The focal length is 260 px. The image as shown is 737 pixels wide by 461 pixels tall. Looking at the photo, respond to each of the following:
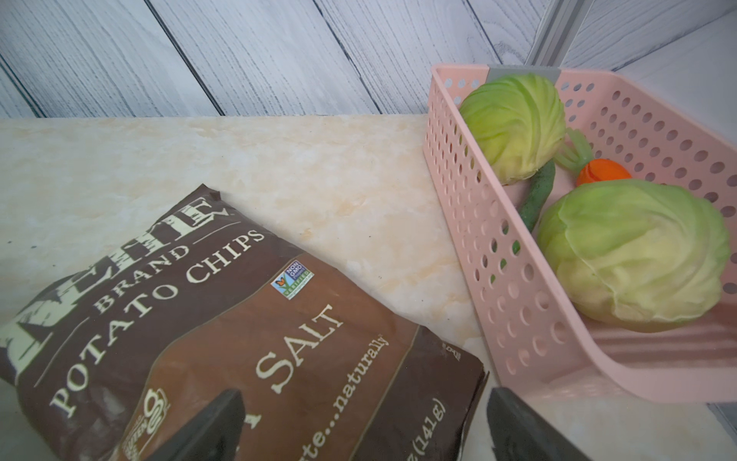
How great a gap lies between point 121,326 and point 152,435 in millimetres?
59

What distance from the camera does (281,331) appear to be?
0.463 ft

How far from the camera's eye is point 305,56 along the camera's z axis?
12.23 inches

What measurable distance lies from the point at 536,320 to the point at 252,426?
0.13m

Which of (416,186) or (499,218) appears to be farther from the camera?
(416,186)

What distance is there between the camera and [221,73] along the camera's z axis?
0.32 metres

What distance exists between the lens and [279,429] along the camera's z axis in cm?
11.2

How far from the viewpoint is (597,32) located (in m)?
0.29

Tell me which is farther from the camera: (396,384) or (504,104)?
(504,104)

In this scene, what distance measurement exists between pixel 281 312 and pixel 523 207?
209 mm

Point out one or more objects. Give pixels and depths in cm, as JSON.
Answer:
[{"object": "brown chip bag", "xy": [224, 327], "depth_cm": 14.1}, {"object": "pink perforated basket", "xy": [499, 280], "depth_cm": 14.5}]

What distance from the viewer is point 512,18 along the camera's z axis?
0.30 meters

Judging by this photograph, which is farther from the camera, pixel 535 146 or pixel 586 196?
pixel 535 146

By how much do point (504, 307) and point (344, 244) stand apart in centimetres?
12.5

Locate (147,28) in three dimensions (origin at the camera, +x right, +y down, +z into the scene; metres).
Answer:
(-0.241, -0.225, 0.286)

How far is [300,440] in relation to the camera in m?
0.11

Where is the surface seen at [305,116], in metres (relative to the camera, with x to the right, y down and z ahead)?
(-0.080, -0.162, 0.346)

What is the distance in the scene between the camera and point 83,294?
6.14 inches
